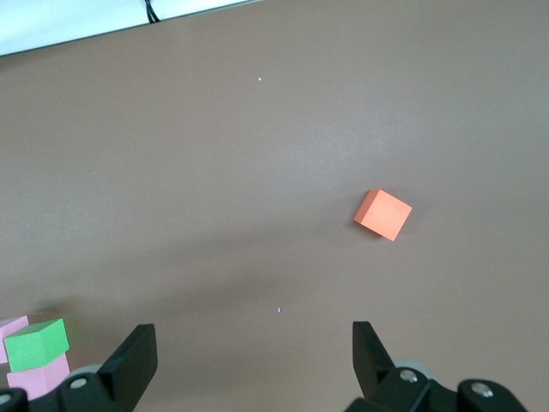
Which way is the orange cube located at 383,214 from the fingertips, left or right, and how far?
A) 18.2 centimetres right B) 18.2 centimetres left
A
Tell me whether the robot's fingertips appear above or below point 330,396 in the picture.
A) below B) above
B
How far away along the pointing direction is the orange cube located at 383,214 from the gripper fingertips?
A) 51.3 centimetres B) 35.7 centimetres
B
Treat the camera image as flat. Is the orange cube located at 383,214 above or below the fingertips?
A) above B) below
A
